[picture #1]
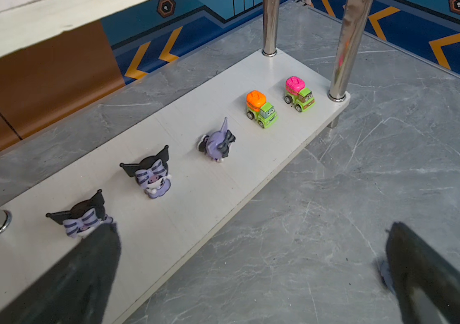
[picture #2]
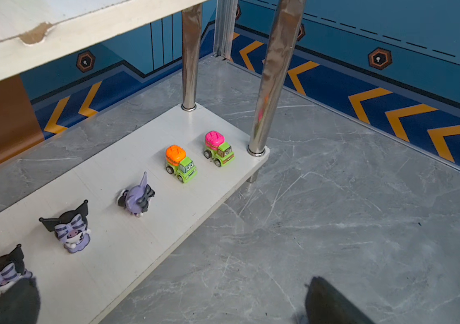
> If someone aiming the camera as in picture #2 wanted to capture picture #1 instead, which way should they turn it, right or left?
Left.
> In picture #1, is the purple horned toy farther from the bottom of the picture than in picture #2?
Yes.
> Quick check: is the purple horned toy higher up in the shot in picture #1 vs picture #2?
Yes.
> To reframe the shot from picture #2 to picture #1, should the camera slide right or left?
Left.
